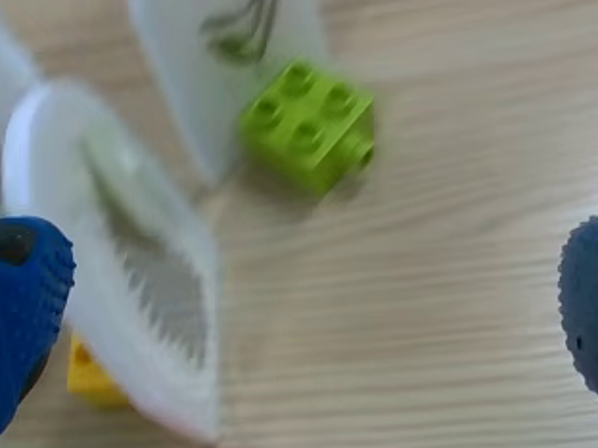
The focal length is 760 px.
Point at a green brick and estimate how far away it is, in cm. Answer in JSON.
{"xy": [309, 127], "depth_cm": 22.5}
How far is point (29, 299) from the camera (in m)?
0.108
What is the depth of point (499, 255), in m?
0.218
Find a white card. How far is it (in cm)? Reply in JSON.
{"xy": [223, 4], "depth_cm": 19.8}
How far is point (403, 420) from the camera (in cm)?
20.1
